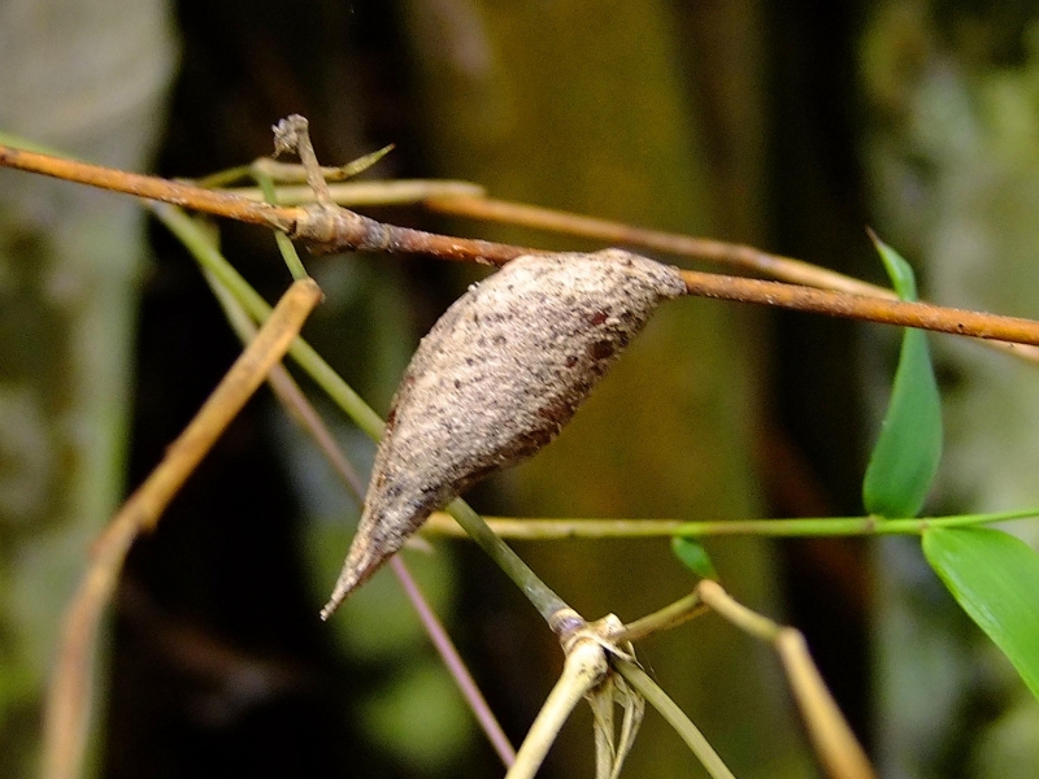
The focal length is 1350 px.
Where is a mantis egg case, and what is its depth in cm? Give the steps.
Location: (498, 384)
Edge pixels: (321, 613), (627, 252)
Apparent span = sqrt((627 - 321)^2 + (613 - 252)^2) = 473 px
True span: about 2.2 cm
Distance from the camera = focal length * true span / apparent span = 1350 * 2.2 / 473 = 6.3 cm
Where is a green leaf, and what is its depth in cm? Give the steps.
Location: (907, 418)
Edge pixels: (901, 514), (907, 262)
Apparent span = sqrt((907 - 901)^2 + (514 - 262)^2) = 252 px
True span: about 1.5 cm
Distance from the camera = focal length * true span / apparent span = 1350 * 1.5 / 252 = 8.0 cm
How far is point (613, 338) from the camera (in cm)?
6.4
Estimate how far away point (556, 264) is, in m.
0.064
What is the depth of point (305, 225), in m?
0.062
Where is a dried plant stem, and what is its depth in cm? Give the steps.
Location: (355, 488)
Edge pixels: (211, 274), (514, 757)
Apparent span = sqrt((514 - 211)^2 + (757 - 274)^2) = 570 px
True span: about 3.6 cm
Distance from the camera = focal length * true span / apparent span = 1350 * 3.6 / 570 = 8.5 cm
